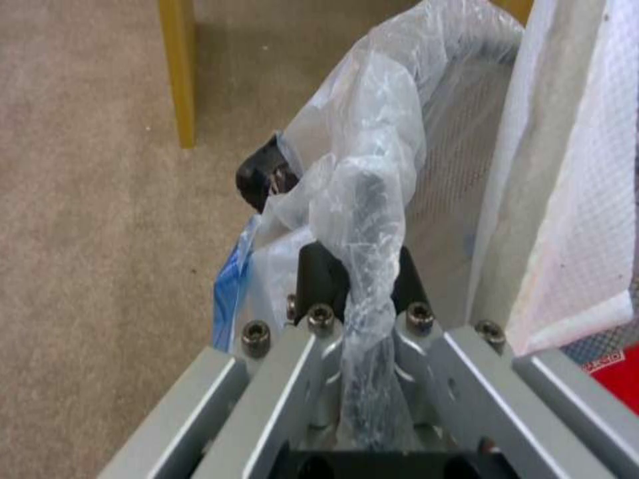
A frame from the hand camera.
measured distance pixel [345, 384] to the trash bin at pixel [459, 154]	114 mm
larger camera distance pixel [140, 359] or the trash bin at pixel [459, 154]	pixel [140, 359]
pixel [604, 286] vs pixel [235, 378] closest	pixel [235, 378]
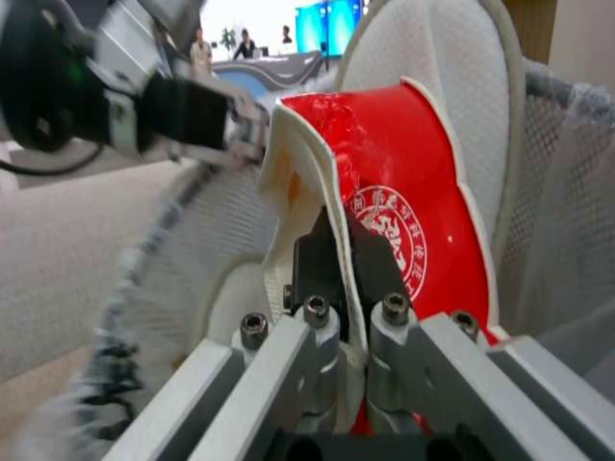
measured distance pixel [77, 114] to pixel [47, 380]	740 mm
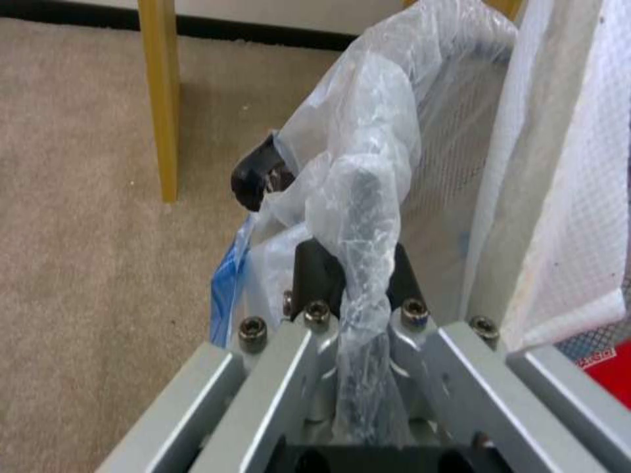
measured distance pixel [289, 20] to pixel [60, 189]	830 mm
